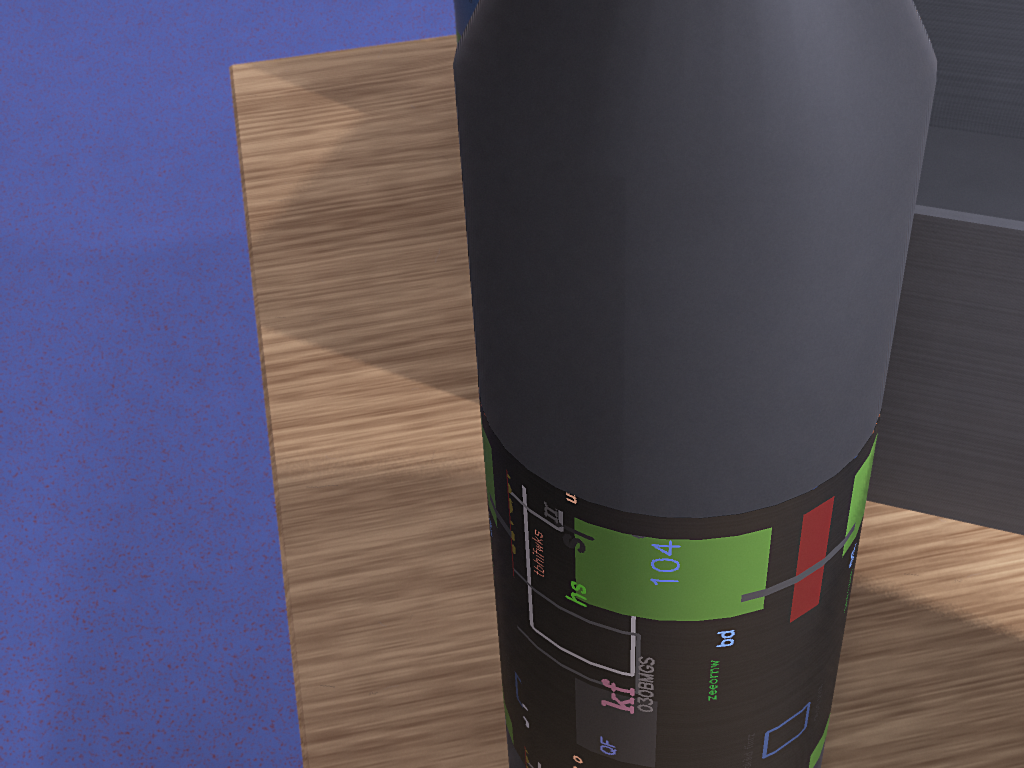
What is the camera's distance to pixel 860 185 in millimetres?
236

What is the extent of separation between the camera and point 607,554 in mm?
289

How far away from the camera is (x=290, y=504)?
0.50 metres

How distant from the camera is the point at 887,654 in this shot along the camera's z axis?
441mm

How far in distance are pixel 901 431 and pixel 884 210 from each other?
0.23 metres

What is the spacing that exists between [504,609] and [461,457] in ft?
0.60

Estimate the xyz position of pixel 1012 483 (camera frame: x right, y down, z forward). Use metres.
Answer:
(0.165, 0.033, 0.464)

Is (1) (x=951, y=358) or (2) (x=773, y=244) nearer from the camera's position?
(2) (x=773, y=244)

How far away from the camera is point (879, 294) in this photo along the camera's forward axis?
0.853ft

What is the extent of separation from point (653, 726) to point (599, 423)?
0.09 metres

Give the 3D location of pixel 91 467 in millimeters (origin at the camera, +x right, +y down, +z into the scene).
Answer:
(-477, 95, 1599)

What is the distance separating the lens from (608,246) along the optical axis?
0.24 m

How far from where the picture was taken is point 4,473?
1.60 meters

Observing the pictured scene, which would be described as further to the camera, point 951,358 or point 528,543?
point 951,358

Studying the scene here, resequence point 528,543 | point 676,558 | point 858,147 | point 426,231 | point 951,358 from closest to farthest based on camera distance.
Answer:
point 858,147 → point 676,558 → point 528,543 → point 951,358 → point 426,231

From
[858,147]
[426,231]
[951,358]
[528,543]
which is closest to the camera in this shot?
[858,147]

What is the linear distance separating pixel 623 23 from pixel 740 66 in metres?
0.02

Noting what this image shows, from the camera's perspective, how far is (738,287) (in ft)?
0.79

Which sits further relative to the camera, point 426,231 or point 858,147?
point 426,231

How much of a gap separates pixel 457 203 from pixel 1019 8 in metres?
0.26

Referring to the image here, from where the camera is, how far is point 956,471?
1.540 feet

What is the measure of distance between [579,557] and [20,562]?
1.32 metres

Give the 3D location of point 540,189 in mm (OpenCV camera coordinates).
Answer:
(5, -33, 240)
